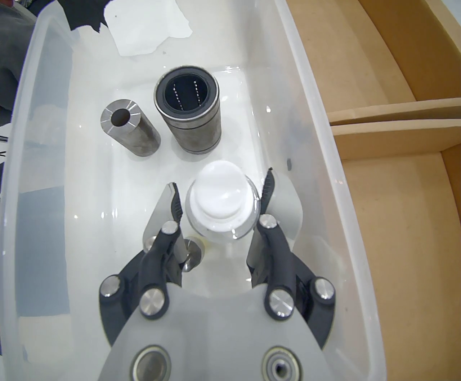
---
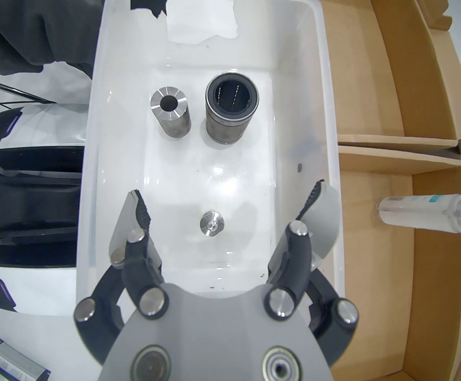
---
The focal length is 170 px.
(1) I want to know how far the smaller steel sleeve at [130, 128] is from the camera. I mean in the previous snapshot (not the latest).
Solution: 15.0 centimetres
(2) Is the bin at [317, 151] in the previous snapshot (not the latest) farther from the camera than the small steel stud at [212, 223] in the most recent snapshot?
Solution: no
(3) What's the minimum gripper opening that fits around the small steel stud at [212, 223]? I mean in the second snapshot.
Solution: 2.5 centimetres
